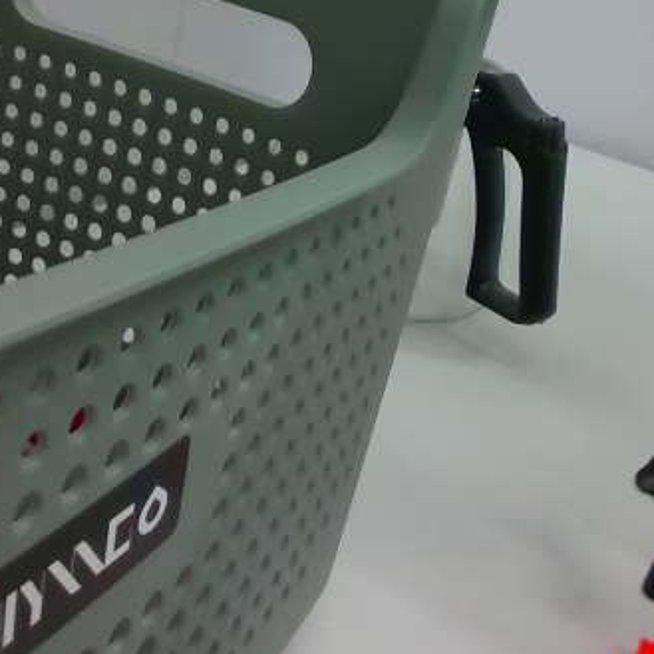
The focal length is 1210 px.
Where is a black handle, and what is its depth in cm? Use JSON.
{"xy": [501, 122], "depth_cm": 51.1}
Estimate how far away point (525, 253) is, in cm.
51.7
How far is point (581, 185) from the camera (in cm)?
81.3
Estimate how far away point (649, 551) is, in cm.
42.0
